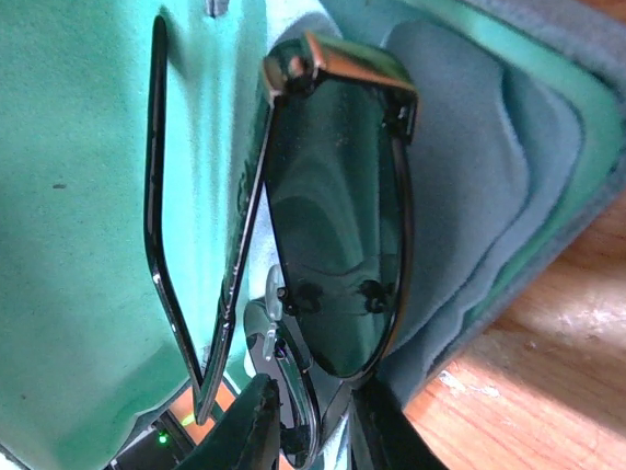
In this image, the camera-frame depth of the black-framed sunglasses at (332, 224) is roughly 8.6 cm.
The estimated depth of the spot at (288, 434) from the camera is 11.0 cm.
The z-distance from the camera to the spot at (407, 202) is 7.0 cm.
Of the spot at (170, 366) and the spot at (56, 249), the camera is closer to the spot at (56, 249).
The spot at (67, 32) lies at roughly 7.3 cm from the camera.
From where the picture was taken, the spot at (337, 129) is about 7.5 cm away.
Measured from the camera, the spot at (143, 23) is 8.0 cm away.
